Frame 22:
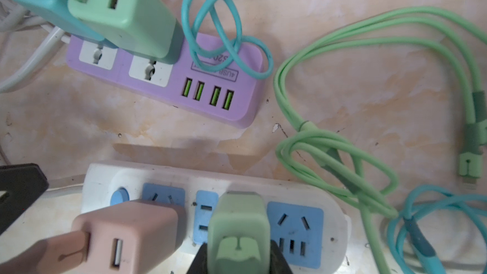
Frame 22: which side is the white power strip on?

right

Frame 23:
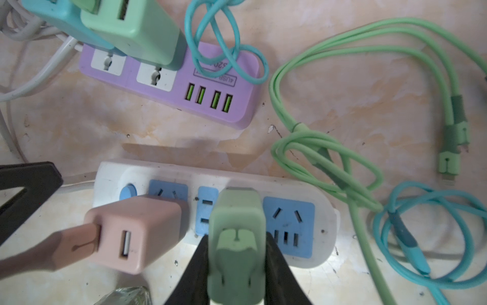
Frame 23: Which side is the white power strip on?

right

